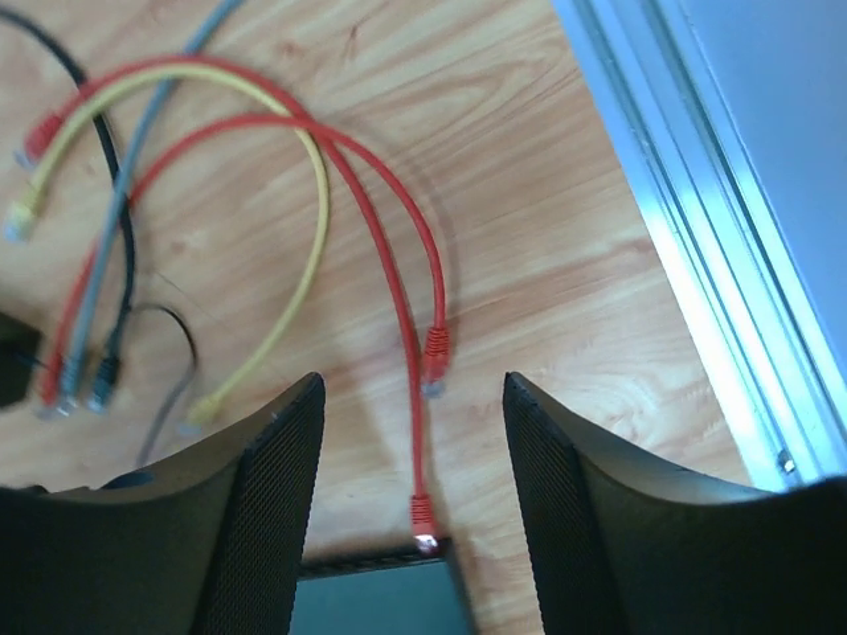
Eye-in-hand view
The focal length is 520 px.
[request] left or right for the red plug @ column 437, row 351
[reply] right
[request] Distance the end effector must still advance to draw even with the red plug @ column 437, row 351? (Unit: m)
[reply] 0.09 m
